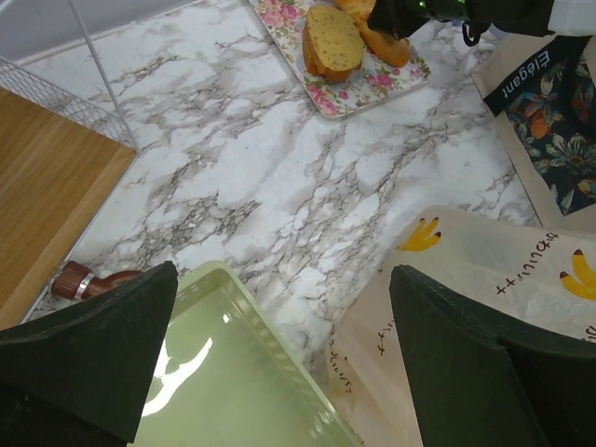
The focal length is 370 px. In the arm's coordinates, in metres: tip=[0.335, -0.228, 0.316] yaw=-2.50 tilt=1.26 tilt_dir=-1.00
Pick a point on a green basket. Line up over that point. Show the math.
Green basket: pixel (280, 373)
Where the gripper would land: (244, 336)
Offset right in the image ≈ 0.042 m
Offset up in the image ≈ -0.040 m
Image right, in the arm's axes = (cos(yaw), sin(yaw)) = (cos(-2.50), sin(-2.50)) = (-0.801, -0.598)
Image up, in the arm's axes = (-sin(yaw), cos(yaw)) = (0.598, -0.801)
Move = offset right × image right + offset up × image up = 0.042 × (-0.801, -0.598) + (-0.040) × (0.598, -0.801) = (-0.058, 0.007) m
New position = tip + move = (0.335, -0.228) + (-0.058, 0.007) = (0.277, -0.221) m
Length of the move = √((-0.058)² + 0.007²) = 0.058 m
Lined up already (within 0.02 m)? 0.058 ≥ 0.02, so no
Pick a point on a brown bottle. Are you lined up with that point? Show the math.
Brown bottle: pixel (94, 280)
Where the gripper would land: (244, 336)
Offset right in the image ≈ -0.163 m
Offset up in the image ≈ 0.053 m
Image right, in the arm's axes = (cos(yaw), sin(yaw)) = (cos(-2.50), sin(-2.50)) = (-0.801, -0.598)
Image up, in the arm's axes = (-sin(yaw), cos(yaw)) = (0.598, -0.801)
Move = offset right × image right + offset up × image up = -0.163 × (-0.801, -0.598) + 0.053 × (0.598, -0.801) = (0.162, 0.055) m
New position = tip + move = (0.335, -0.228) + (0.162, 0.055) = (0.497, -0.173) m
Length of the move = √(0.162² + 0.055²) = 0.171 m
Lined up (within 0.02 m)? 0.171 ≥ 0.02, so no
